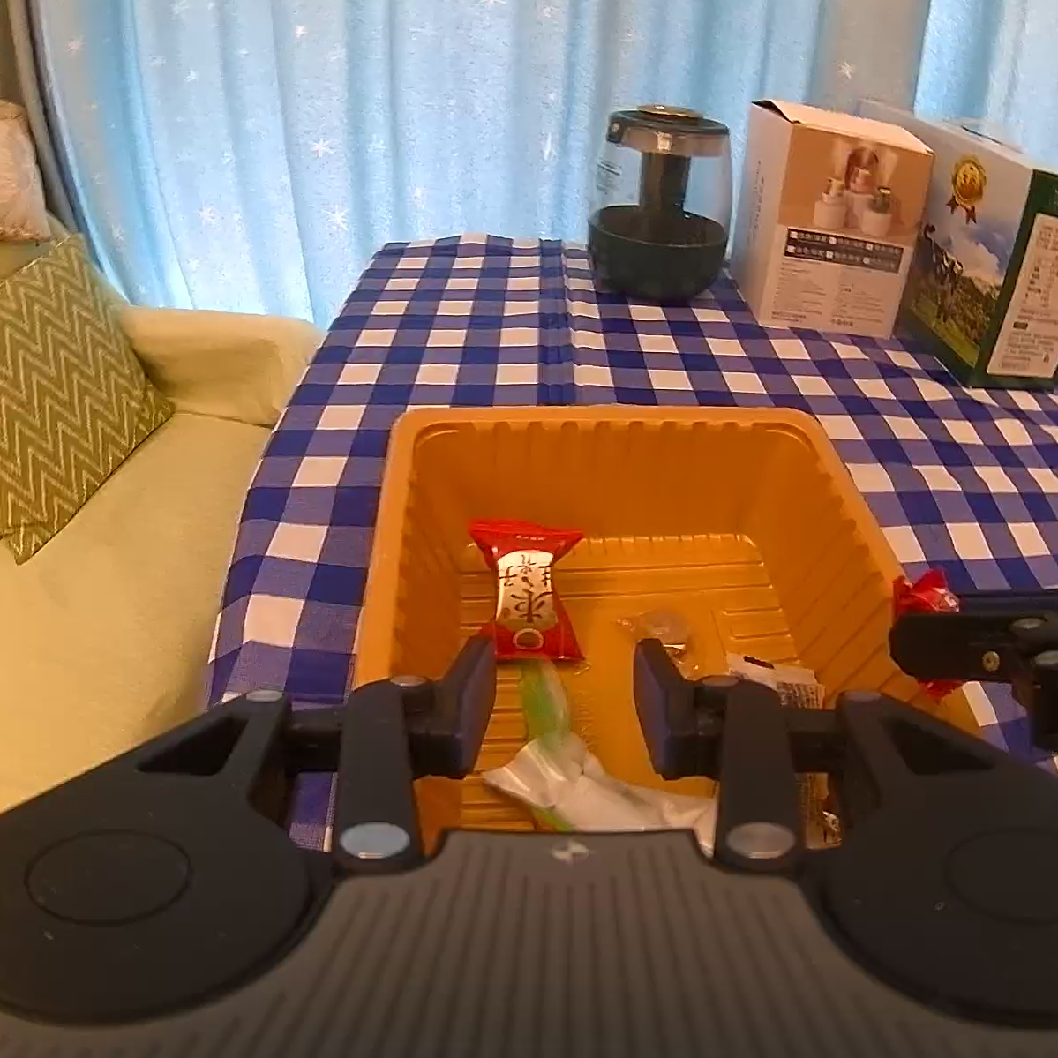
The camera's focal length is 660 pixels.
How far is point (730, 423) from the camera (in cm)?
32.0
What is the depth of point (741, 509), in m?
0.34
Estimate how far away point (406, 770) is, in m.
0.07
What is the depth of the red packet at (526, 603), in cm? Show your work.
True size ≈ 6.0 cm
Edges: (526, 522), (526, 657)
Size in pixels = 657 − 522 = 135 px
Distance = focal length × true size ÷ size in pixels = 660 × 6.0 ÷ 135 = 29.3 cm
